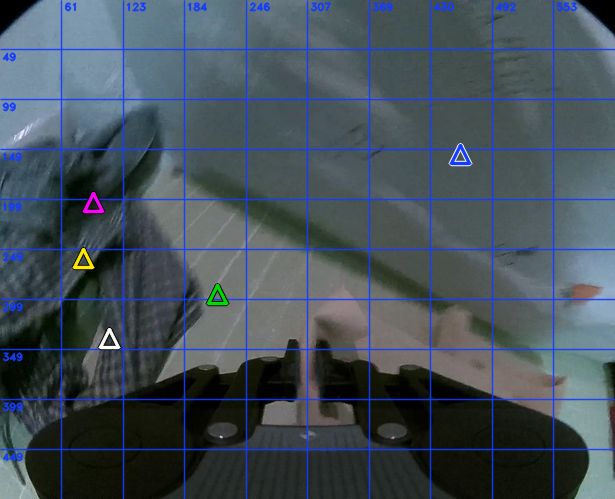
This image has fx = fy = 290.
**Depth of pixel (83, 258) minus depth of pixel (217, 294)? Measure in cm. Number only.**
-8.1

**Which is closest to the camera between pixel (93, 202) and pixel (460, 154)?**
pixel (460, 154)

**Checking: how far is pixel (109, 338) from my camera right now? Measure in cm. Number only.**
18.8

